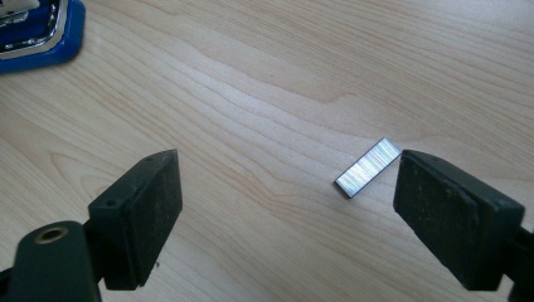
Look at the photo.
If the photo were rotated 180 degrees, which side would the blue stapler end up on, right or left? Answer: Right.
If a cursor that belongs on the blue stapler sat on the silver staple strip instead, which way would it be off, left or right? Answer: Right.
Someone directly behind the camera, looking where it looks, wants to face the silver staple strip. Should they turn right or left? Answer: Right.
